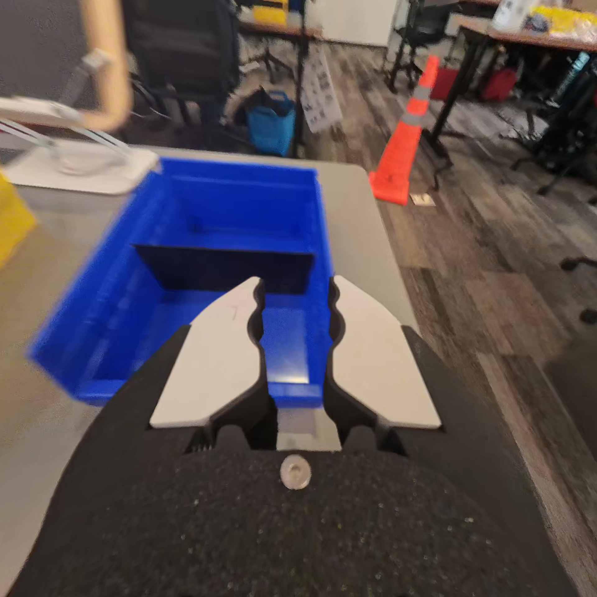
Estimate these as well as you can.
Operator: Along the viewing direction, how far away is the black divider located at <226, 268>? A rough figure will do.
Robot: About 0.30 m.
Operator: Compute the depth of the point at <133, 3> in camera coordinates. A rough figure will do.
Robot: About 1.19 m.
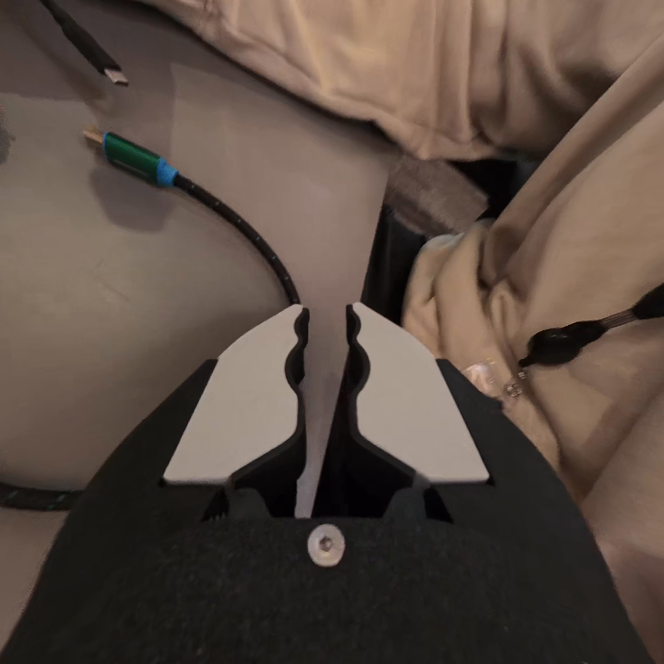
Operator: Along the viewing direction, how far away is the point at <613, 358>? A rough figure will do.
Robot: About 0.21 m.
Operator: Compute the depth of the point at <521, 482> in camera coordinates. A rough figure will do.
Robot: About 0.06 m.
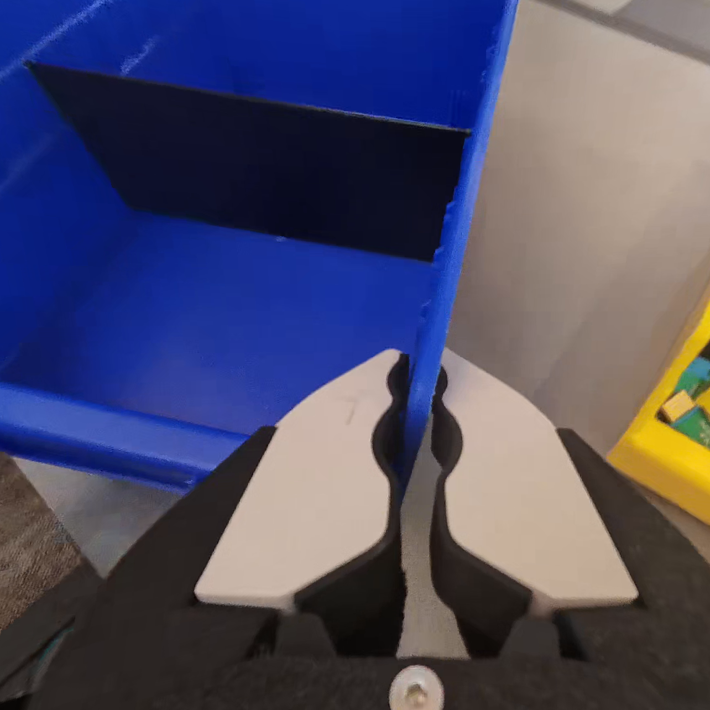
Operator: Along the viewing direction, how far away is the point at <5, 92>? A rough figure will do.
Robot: About 0.23 m.
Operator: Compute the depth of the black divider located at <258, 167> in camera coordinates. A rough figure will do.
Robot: About 0.23 m.
